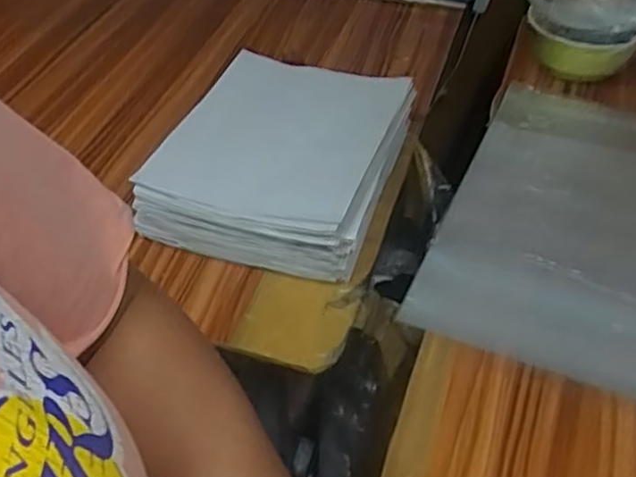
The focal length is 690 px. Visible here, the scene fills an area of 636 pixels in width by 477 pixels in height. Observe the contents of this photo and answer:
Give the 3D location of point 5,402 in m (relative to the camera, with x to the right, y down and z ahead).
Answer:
(-0.072, 0.038, 0.152)

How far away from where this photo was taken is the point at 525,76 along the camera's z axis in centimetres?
92.1

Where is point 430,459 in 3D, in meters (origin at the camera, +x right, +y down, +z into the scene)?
(0.080, 0.161, 0.515)

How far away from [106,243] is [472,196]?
478 millimetres

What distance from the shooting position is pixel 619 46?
818 millimetres

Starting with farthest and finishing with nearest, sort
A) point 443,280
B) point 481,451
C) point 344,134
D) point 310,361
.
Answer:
1. point 344,134
2. point 443,280
3. point 310,361
4. point 481,451

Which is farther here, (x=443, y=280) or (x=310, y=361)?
(x=443, y=280)

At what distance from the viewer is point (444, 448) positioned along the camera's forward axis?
52.1cm

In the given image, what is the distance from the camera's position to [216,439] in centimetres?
29.0

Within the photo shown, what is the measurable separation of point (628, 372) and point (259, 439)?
382mm

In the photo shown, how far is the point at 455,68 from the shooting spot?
1215 mm

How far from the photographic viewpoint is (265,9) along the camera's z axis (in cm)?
110.2

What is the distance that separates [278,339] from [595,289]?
27.2cm

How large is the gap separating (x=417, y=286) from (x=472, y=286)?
4.7 centimetres

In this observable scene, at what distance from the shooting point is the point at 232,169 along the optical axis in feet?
2.292

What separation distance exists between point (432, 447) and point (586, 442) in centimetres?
10.7

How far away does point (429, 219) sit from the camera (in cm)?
80.7

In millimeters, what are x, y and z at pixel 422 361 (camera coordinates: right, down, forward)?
(82, 99, 570)

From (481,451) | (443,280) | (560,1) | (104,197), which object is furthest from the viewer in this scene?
(560,1)

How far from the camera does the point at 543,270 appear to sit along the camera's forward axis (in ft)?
2.060

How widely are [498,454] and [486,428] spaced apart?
2.1 centimetres

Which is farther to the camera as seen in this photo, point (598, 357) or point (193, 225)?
point (193, 225)

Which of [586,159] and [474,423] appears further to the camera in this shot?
[586,159]
